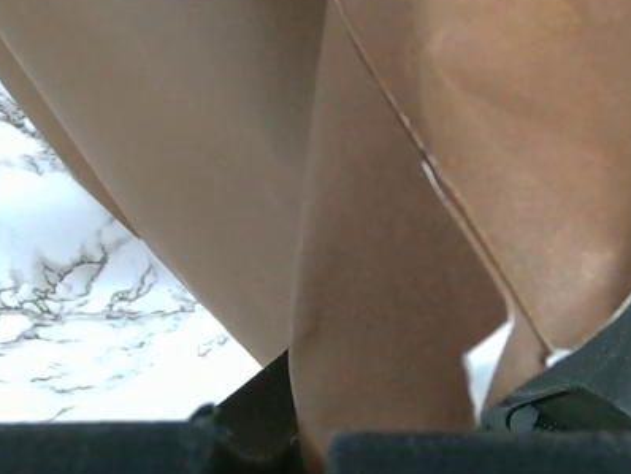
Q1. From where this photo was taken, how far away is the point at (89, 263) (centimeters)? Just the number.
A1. 33.4

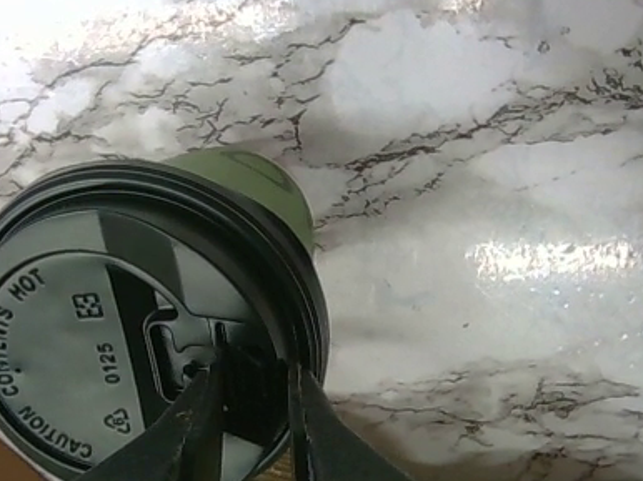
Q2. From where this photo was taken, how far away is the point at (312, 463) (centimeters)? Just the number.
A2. 8.8

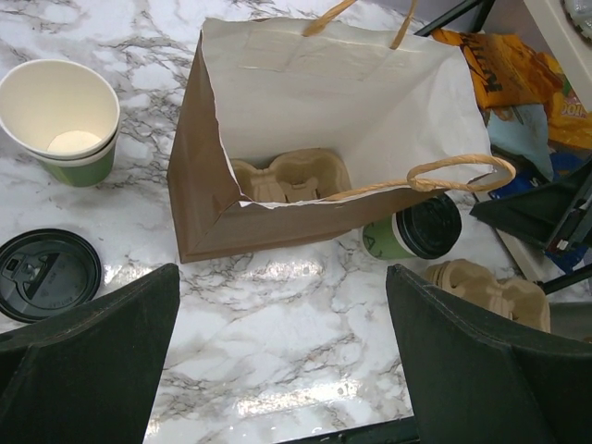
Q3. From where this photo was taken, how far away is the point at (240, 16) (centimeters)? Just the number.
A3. 54.4

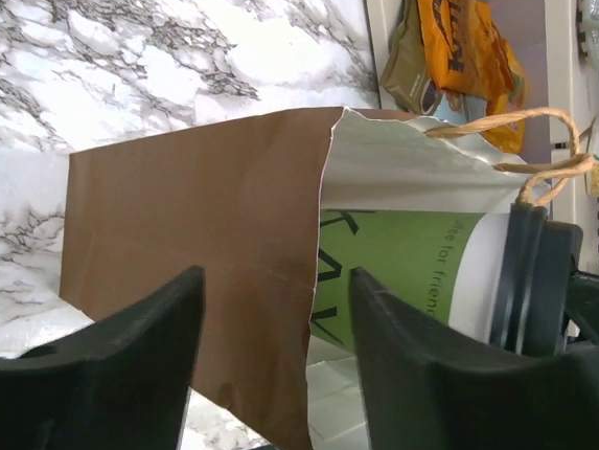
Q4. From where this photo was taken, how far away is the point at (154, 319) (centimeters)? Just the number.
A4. 9.5

